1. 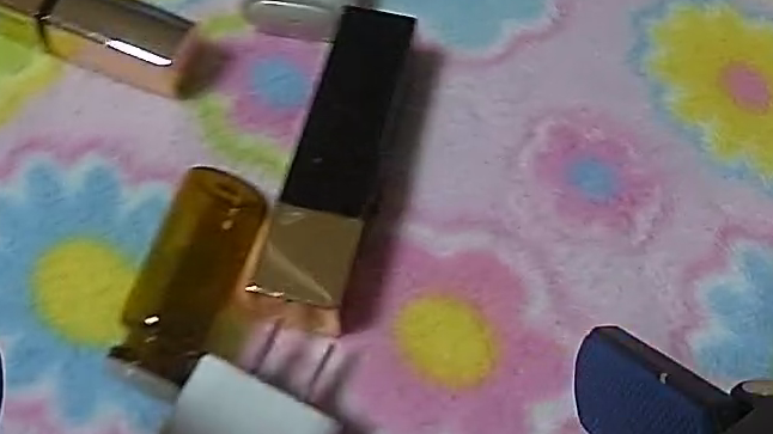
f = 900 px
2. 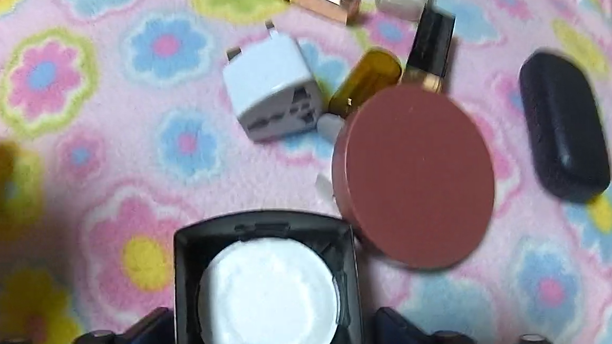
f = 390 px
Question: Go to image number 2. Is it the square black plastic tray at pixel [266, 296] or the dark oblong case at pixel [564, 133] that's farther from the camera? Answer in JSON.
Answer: {"value": "dark oblong case"}

